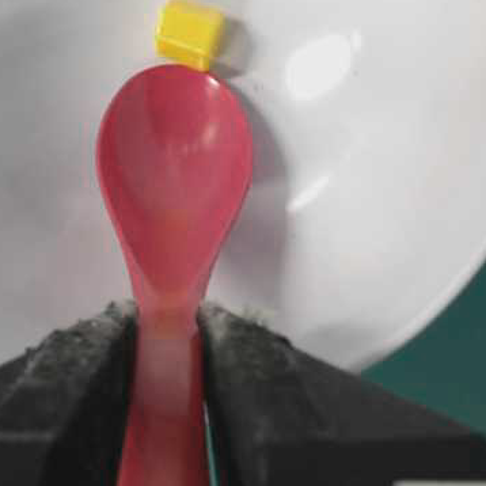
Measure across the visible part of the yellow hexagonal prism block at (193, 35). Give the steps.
Real span: about 1.7 cm
Opposite edges: (156, 22), (221, 45)
Apparent span = sqrt((221 - 156)^2 + (45 - 22)^2) = 69 px
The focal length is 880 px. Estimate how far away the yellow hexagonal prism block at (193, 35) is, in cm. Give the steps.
Depth = focal length * real span / apparent span = 880 * 1.7 / 69 = 21.7 cm
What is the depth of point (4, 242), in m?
0.21
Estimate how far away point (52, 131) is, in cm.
22.9
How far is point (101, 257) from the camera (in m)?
0.22
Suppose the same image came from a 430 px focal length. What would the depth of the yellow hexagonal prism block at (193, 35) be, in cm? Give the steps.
Depth = focal length * real span / apparent span = 430 * 1.7 / 69 = 10.6 cm
